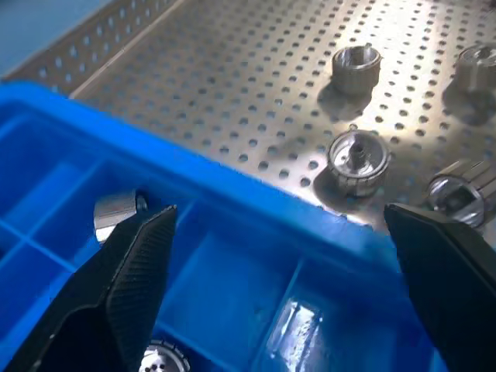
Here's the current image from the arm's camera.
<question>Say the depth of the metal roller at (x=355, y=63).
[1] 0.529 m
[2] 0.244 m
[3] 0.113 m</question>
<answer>2</answer>
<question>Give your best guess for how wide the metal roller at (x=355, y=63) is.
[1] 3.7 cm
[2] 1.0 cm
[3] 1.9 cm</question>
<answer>1</answer>
